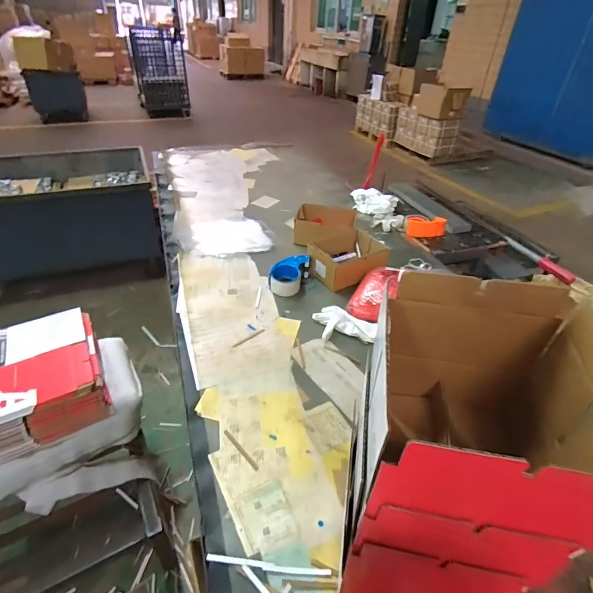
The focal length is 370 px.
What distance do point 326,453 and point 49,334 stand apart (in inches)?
33.57

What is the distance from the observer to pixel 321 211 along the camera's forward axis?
1315 millimetres

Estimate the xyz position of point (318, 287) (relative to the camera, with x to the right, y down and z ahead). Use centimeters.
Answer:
(6.2, -2.7, 106.3)

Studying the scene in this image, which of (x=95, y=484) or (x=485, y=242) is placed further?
(x=485, y=242)

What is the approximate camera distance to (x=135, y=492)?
109.0cm

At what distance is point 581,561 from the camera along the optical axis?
1.750 ft

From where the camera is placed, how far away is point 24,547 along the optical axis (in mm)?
1100

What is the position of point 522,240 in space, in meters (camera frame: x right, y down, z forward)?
(0.945, -0.236, 1.556)

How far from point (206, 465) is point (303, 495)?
0.175m

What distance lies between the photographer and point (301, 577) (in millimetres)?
512

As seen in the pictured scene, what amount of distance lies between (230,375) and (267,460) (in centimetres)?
21.1

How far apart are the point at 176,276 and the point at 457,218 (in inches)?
42.89

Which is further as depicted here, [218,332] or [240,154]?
[240,154]

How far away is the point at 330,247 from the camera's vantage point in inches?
47.03

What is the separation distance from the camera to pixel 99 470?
1099 mm

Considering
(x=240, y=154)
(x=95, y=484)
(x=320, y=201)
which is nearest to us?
(x=95, y=484)

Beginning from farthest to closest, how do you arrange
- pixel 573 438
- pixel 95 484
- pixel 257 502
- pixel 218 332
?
pixel 95 484
pixel 218 332
pixel 257 502
pixel 573 438

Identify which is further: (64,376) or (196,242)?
(196,242)

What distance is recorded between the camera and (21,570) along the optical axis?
105.5 centimetres

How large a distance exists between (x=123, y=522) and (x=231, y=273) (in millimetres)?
886

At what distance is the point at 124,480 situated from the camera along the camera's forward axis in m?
1.128

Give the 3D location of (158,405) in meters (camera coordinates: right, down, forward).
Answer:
(-0.602, 0.476, 1.621)

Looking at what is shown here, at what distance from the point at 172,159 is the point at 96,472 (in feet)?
4.679
